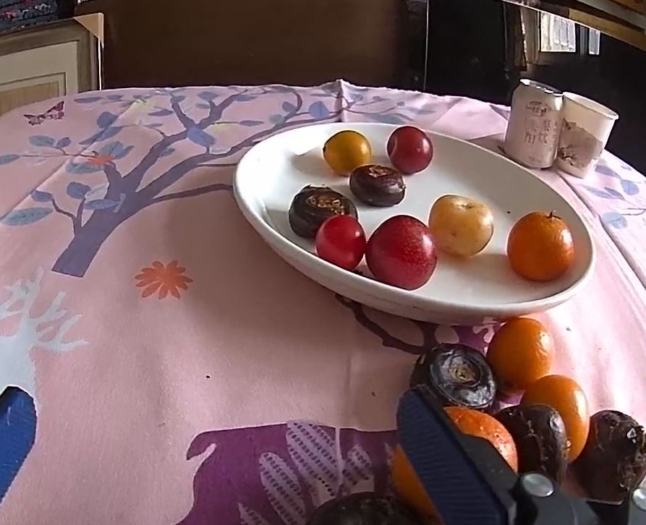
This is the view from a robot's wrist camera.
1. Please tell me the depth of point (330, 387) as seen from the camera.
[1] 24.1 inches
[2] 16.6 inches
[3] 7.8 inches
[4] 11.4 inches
3
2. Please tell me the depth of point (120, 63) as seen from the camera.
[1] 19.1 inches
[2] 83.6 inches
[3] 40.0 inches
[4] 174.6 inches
3
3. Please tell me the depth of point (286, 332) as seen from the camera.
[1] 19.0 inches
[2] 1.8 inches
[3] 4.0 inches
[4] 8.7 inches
4
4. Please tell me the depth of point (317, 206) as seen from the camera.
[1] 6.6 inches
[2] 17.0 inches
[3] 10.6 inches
3
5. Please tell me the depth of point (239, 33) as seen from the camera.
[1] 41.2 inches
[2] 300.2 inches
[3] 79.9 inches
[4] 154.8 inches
1
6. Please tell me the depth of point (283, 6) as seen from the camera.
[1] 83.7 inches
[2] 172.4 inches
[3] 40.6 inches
3
